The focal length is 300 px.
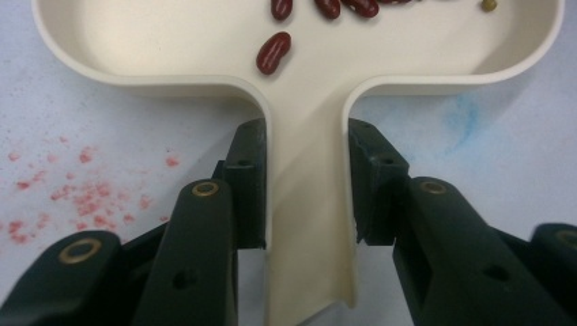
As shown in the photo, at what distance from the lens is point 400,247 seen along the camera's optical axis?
0.07 meters

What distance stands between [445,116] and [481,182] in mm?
29

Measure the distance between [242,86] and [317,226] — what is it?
50mm

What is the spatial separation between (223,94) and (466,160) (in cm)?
9.4

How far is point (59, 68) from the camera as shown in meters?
0.11

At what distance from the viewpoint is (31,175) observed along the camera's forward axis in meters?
0.11

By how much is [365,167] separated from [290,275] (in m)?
0.05

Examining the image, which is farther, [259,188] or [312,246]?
[312,246]

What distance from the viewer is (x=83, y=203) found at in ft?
0.36

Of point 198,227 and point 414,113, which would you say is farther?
point 414,113

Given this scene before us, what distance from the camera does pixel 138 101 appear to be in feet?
0.37

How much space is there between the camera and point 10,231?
0.11m

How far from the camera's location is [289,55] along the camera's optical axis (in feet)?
0.34

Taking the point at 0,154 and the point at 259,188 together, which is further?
the point at 0,154

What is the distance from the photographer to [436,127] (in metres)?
0.12

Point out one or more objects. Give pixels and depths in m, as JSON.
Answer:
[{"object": "pan", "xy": [169, 41], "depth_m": 0.104}]

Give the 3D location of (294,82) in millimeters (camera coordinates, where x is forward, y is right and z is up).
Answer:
(103, 2, 28)

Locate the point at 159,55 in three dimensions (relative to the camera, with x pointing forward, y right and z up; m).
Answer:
(0.103, -0.045, 0.038)
